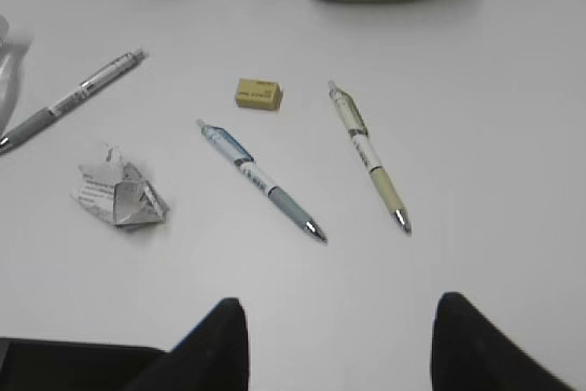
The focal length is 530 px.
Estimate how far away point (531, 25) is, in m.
0.447
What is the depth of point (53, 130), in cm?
42.9
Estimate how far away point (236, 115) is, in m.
0.424
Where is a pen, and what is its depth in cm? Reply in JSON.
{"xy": [217, 136], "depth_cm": 40.7}
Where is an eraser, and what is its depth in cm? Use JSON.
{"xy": [254, 93], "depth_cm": 41.9}
